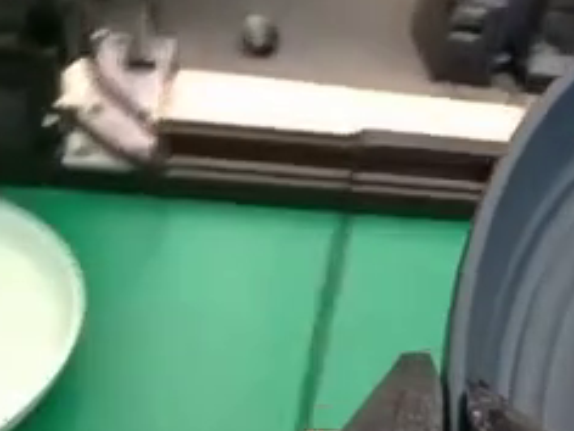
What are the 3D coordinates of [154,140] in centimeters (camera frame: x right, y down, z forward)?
(-7.9, -4.5, 48.5)

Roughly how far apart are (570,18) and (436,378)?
8.743ft

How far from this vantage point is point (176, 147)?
502 millimetres

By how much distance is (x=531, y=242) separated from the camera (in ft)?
0.461

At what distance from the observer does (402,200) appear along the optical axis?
0.495 meters

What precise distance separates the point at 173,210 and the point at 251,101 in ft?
0.446

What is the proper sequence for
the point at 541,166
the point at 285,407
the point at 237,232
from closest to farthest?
the point at 541,166 < the point at 285,407 < the point at 237,232

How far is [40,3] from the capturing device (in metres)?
0.427

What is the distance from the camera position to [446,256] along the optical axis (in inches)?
18.58

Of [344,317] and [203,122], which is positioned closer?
[344,317]

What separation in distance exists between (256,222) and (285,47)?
2069 millimetres

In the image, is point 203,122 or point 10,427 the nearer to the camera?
point 10,427

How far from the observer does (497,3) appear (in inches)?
95.39

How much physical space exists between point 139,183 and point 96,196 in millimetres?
26

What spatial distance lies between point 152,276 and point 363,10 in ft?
8.328

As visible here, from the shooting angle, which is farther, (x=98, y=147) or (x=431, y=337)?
(x=98, y=147)

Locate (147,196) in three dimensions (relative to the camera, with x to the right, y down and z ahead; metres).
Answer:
(-0.082, -0.011, 0.481)

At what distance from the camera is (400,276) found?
0.450 m

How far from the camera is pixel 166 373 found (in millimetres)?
368

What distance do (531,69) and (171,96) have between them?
2162mm

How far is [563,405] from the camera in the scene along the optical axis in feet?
0.442

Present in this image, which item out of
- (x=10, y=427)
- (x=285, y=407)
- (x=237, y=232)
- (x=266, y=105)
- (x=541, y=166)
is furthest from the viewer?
(x=266, y=105)

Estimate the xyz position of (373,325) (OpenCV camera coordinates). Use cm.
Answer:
(4.6, 5.8, 41.2)
